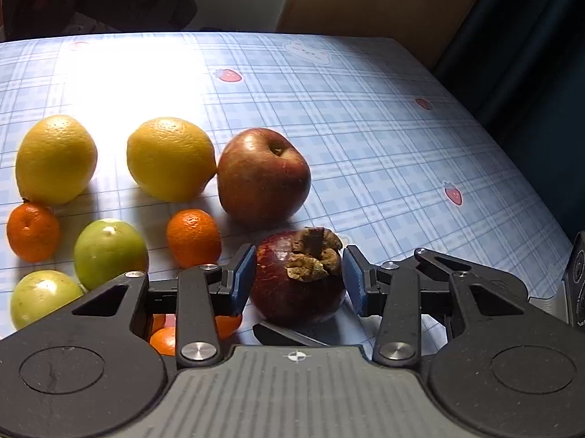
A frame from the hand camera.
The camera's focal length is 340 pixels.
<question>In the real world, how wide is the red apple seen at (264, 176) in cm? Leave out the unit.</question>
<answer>6.1</answer>
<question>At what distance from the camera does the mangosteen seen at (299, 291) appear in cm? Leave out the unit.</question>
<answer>14.7</answer>
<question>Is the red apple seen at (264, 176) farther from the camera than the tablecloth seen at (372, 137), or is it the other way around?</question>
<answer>tablecloth</answer>
